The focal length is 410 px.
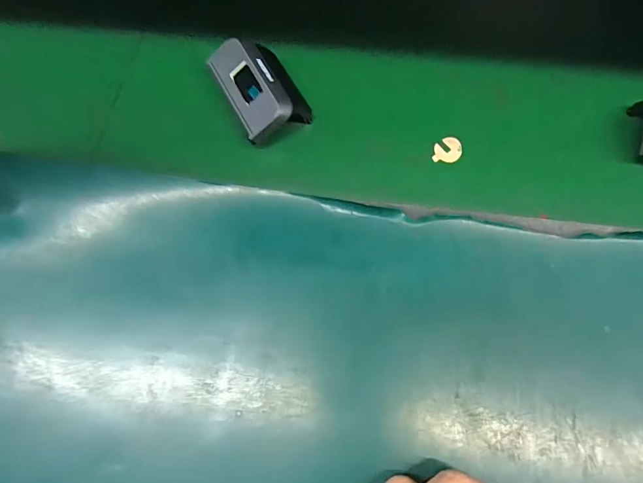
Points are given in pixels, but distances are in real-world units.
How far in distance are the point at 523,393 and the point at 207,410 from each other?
6.54 inches

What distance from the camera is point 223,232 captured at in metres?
0.248

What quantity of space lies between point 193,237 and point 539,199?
0.784 ft

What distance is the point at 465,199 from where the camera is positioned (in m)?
0.309

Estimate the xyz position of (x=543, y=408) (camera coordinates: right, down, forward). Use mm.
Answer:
(115, 86, 212)

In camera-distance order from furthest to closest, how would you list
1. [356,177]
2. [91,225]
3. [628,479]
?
[356,177]
[91,225]
[628,479]

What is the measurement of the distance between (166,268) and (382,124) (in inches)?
7.42

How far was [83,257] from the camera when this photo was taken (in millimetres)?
251

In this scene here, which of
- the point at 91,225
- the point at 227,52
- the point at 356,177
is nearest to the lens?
the point at 91,225

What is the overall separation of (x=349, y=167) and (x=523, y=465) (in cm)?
21.7

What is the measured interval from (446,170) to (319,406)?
0.195m

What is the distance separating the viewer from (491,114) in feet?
0.978

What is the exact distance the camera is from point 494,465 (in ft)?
0.672

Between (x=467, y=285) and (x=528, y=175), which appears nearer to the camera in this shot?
(x=467, y=285)

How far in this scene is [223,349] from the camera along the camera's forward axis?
9.04 inches

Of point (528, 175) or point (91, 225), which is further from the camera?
point (528, 175)

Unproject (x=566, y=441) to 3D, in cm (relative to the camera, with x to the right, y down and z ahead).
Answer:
(12.3, 10.1, 20.7)

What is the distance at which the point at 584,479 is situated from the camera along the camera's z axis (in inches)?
7.89

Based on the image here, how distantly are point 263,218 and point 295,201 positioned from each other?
0.023 m

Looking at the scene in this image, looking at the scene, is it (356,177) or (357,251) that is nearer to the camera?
(357,251)

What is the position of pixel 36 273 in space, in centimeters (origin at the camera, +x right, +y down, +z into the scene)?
(-17.2, 2.0, 24.8)

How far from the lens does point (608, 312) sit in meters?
0.222

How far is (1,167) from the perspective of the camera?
251 mm
